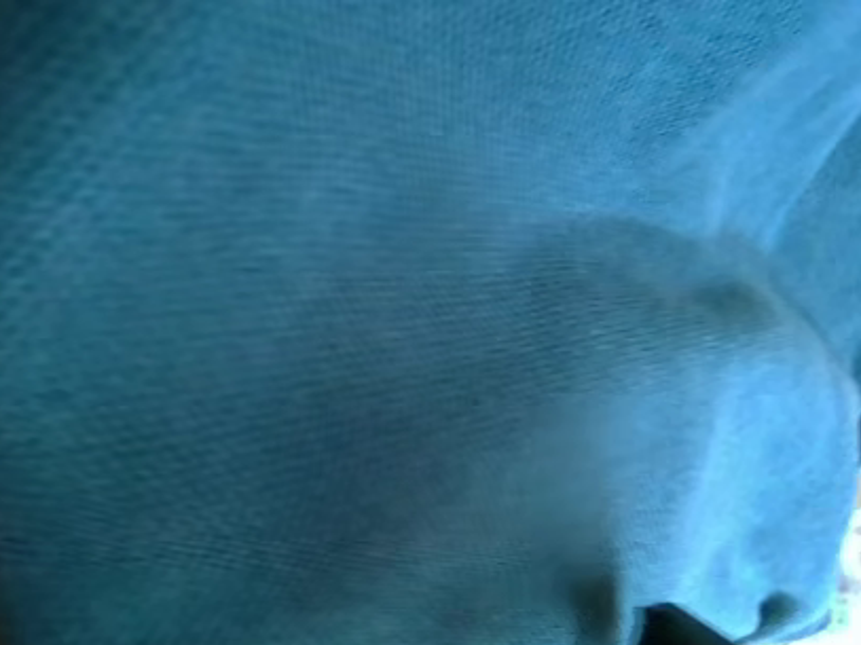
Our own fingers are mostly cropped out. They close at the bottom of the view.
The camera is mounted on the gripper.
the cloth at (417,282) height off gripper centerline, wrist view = 5 cm up
